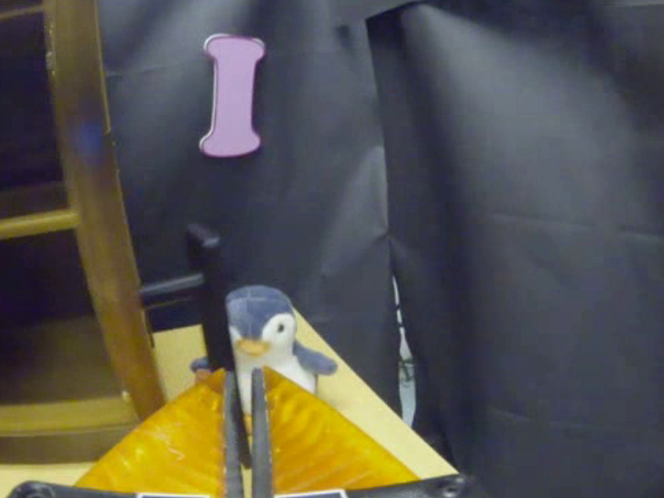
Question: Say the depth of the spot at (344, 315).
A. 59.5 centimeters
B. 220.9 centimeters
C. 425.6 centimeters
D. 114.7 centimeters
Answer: D.

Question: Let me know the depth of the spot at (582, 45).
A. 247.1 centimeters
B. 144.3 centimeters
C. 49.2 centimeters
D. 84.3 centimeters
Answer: C.

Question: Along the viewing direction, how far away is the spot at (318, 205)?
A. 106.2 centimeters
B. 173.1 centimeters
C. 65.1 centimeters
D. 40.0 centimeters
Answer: A.

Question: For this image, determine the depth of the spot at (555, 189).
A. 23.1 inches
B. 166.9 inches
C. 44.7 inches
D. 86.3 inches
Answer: A.

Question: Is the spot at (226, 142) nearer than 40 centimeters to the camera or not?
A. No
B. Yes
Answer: A.

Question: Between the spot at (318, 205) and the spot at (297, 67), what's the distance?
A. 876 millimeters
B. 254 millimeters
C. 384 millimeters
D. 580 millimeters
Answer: C.

